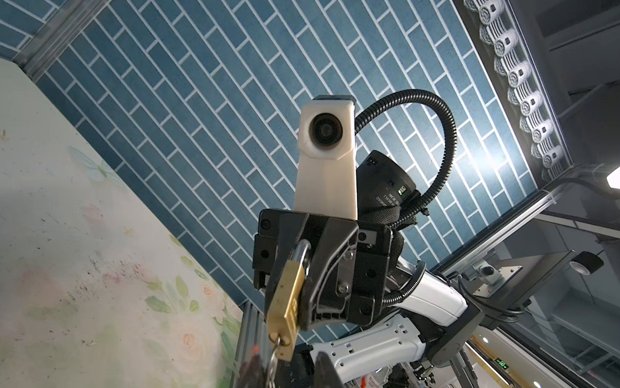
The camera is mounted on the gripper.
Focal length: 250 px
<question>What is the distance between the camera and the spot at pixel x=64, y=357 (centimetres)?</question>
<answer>22.9 cm</answer>
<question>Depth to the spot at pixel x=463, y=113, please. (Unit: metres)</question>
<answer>0.700 m</answer>
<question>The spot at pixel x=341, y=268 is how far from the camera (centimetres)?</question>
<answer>16.8 cm</answer>
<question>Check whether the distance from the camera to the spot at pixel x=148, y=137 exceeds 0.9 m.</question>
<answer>no</answer>
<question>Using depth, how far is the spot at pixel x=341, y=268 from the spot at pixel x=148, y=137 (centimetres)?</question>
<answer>62.8 cm</answer>
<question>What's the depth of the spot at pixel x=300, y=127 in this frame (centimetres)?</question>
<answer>16.7 cm</answer>
